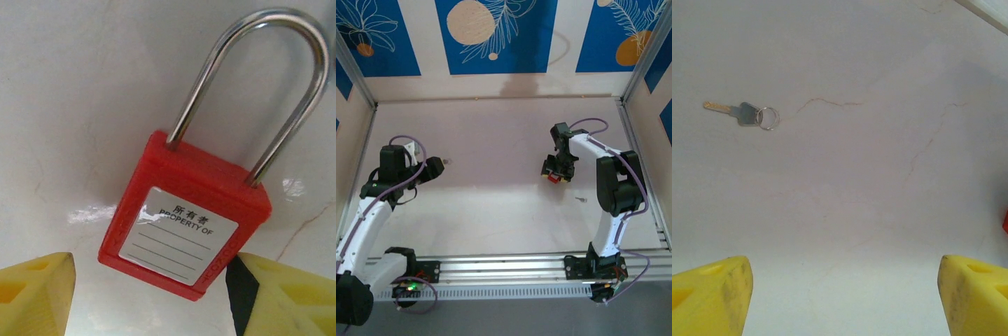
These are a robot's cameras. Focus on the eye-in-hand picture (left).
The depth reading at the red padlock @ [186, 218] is 7.9 centimeters.
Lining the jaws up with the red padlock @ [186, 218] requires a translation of 1.0 centimeters to the right and 2.4 centimeters up.
